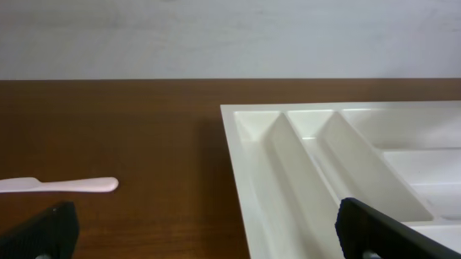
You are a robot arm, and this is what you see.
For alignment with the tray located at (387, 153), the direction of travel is right.
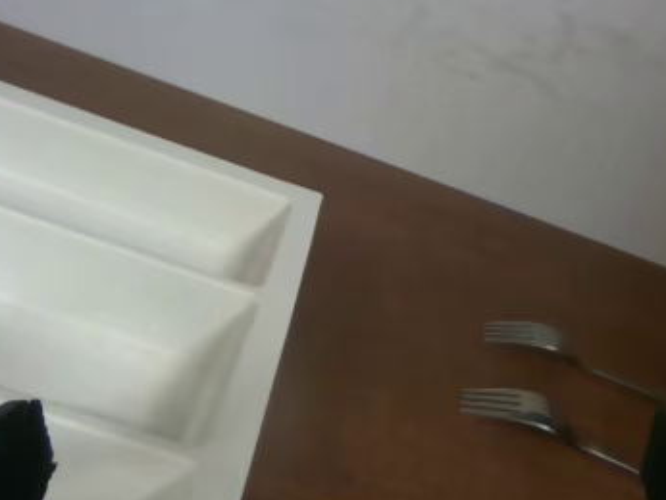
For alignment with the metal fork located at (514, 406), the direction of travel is right.
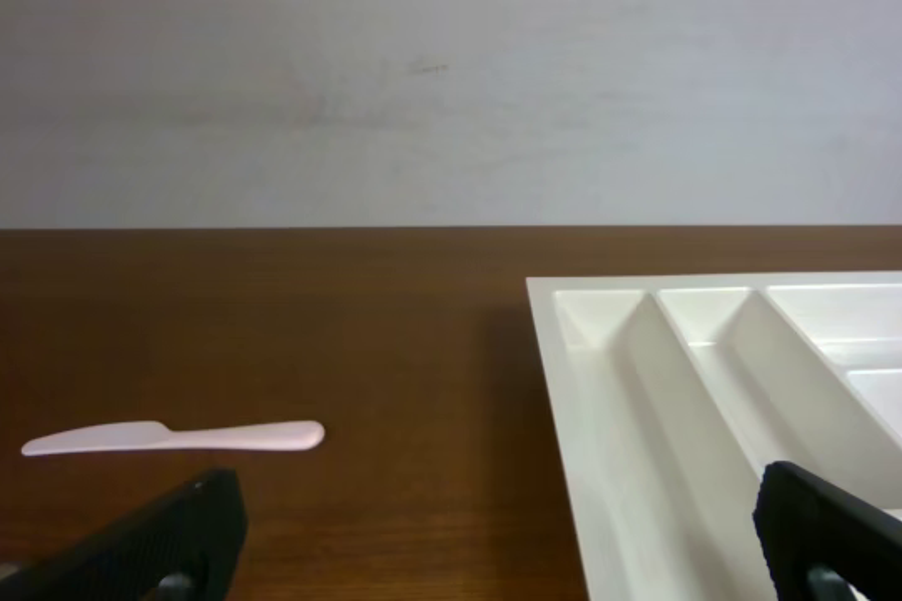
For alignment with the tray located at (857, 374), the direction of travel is right.
